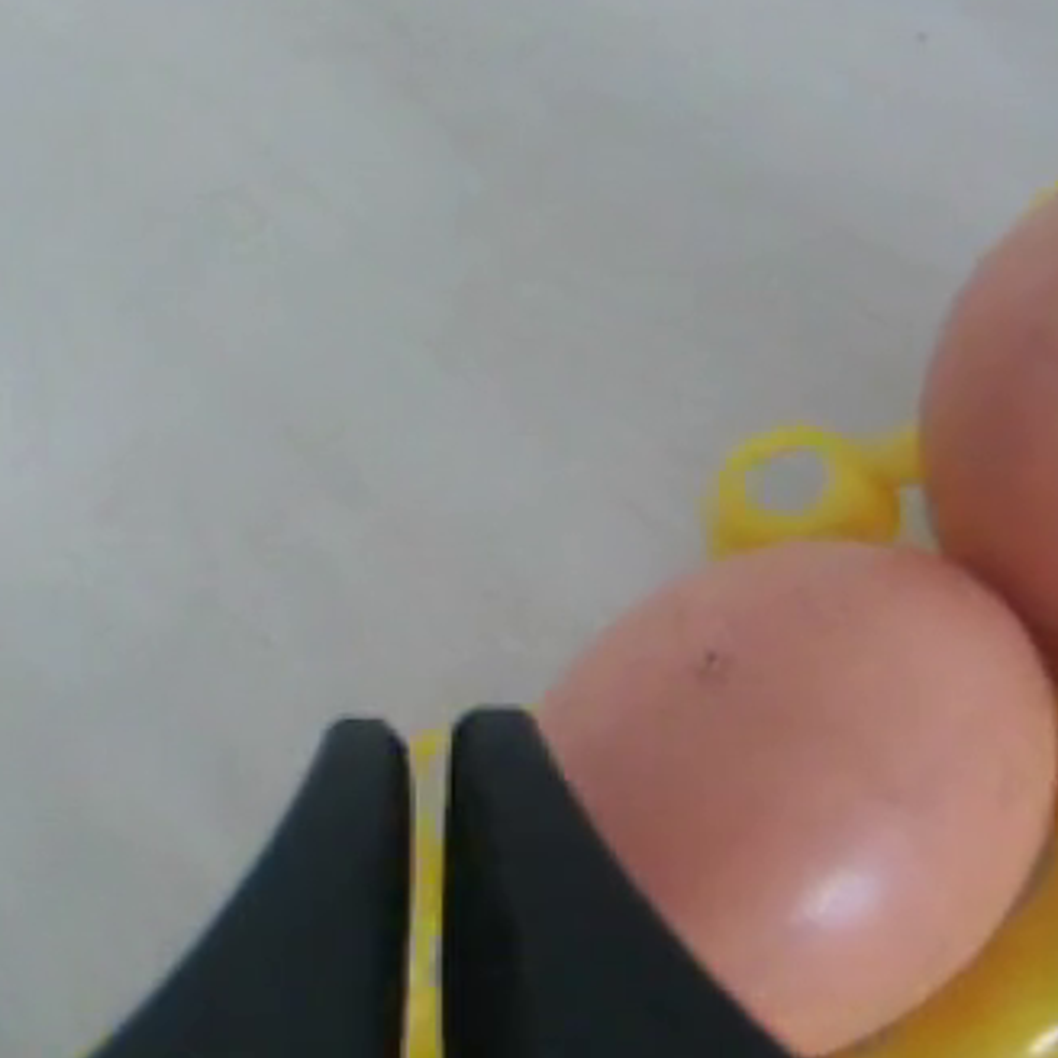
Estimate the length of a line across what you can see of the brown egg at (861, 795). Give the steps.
Actual span ≈ 3.8 cm
Endpoints: (687, 577), (981, 945)
Apparent span = √((981 - 687)² + (945 - 577)²) = 471 px
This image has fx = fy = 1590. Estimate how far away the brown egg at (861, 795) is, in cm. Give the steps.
Distance from the camera = focal length · actual span / apparent span = 1590 · 3.8 / 471 = 12.8 cm
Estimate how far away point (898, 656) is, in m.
0.129
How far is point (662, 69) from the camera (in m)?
0.266
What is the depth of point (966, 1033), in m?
0.135
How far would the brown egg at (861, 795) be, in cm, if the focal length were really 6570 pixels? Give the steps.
Distance from the camera = focal length · actual span / apparent span = 6570 · 3.8 / 471 = 53.0 cm
